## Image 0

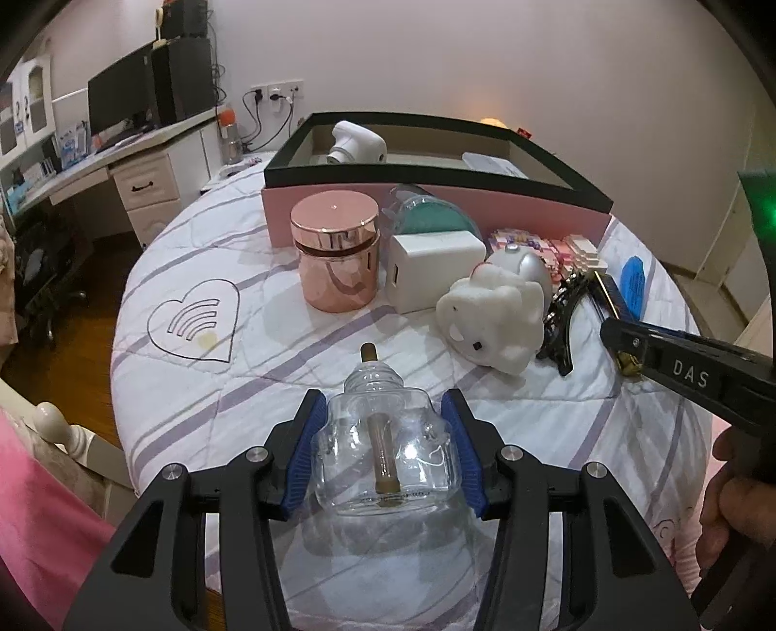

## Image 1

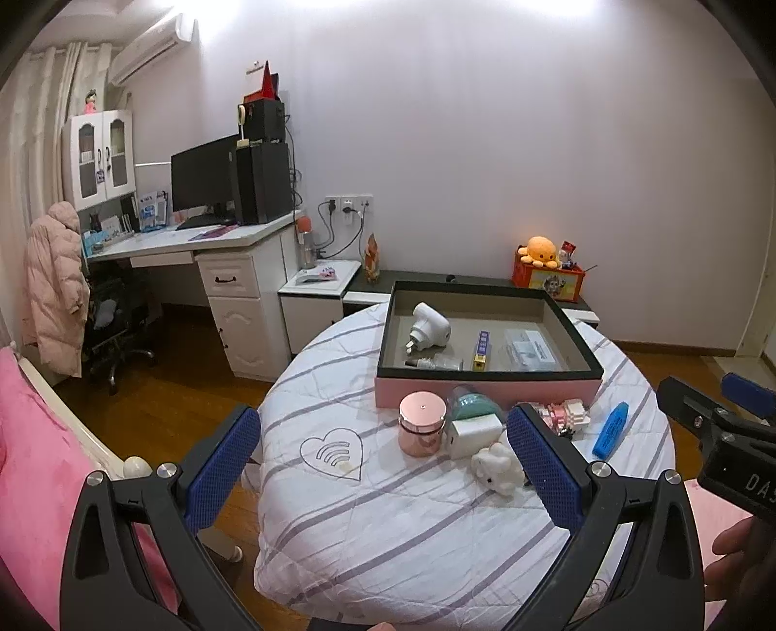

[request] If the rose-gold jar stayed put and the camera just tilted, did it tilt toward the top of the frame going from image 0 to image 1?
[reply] yes
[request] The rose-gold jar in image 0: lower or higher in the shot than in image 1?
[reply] higher
